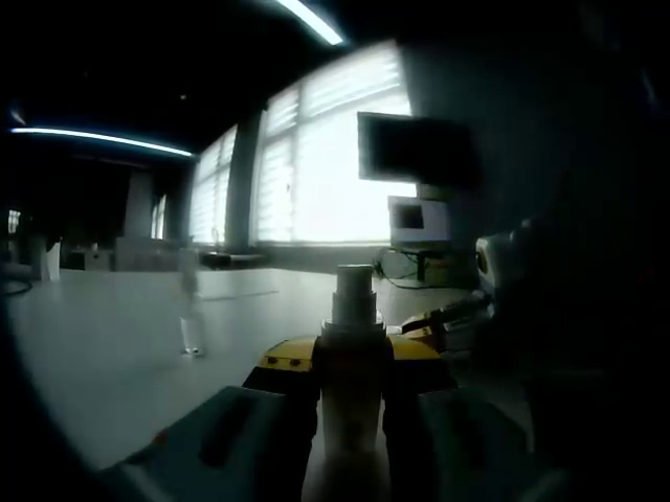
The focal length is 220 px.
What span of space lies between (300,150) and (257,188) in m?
0.679

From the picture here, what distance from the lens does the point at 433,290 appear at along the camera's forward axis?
62.8 centimetres

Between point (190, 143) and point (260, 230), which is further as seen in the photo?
point (190, 143)

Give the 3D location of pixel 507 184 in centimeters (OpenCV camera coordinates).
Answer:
(85.5, -29.3, 88.5)

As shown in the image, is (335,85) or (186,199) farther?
(186,199)

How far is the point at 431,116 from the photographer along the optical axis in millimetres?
1169

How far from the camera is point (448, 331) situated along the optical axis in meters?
0.185

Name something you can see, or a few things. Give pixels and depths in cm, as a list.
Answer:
- pale plastic pump bottle [352,408]: 8.8 cm

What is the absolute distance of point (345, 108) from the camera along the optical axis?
1.655 metres

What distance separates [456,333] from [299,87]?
2621mm

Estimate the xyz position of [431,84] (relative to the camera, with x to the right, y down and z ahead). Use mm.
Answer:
(627, -1087, 1160)

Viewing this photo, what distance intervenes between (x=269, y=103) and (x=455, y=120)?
2.234 meters

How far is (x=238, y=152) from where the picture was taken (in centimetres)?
248.1

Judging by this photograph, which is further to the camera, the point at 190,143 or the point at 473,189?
the point at 190,143

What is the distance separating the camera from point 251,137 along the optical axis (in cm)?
235.0

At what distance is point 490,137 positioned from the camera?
933 millimetres

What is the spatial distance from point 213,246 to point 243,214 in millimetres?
719

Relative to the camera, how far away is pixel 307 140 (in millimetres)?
1868
